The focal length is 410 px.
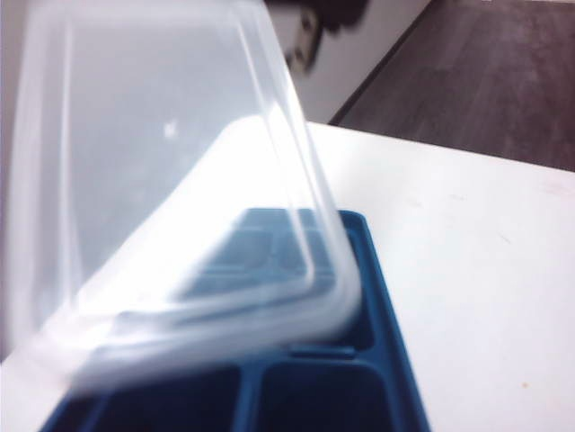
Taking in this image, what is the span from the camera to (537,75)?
83.99 inches

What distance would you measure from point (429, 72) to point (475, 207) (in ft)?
6.803

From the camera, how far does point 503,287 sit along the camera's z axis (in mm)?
333

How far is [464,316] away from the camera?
0.315 m

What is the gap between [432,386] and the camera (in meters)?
0.277

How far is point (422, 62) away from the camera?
233.3cm

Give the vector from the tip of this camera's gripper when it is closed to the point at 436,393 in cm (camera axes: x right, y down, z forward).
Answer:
(10.3, 8.0, 17.8)

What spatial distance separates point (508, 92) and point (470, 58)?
41.1 cm

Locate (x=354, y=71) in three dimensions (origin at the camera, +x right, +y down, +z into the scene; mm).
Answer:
(273, -670, 1884)

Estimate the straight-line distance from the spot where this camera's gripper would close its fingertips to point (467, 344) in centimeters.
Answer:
25.0

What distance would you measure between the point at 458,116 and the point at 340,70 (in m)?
0.613

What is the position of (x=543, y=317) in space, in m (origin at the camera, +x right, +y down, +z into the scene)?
(0.189, 0.076, 0.312)

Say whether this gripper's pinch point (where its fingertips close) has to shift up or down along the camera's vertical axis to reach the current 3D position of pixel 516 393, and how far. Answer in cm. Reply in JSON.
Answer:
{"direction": "down", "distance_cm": 7.9}

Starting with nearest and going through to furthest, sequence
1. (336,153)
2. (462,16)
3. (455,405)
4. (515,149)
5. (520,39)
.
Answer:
(455,405) → (336,153) → (515,149) → (520,39) → (462,16)

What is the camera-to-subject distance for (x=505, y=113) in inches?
74.21

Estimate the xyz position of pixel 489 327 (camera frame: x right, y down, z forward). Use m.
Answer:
(0.146, 0.083, 0.308)

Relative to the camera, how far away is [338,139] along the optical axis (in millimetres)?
505

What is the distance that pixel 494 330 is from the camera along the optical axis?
30.6 centimetres

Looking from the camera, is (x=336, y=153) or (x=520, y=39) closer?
(x=336, y=153)

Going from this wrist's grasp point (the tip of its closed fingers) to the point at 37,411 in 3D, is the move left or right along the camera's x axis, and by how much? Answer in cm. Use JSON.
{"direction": "left", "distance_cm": 16.6}

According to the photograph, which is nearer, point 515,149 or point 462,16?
point 515,149

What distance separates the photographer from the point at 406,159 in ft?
1.532

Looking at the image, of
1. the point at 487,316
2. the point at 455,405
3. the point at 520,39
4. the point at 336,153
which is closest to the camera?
the point at 455,405

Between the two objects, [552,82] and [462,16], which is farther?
[462,16]

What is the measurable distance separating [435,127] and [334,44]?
60.2 centimetres

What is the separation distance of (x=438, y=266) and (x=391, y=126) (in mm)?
1621

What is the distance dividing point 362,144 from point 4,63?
499 millimetres
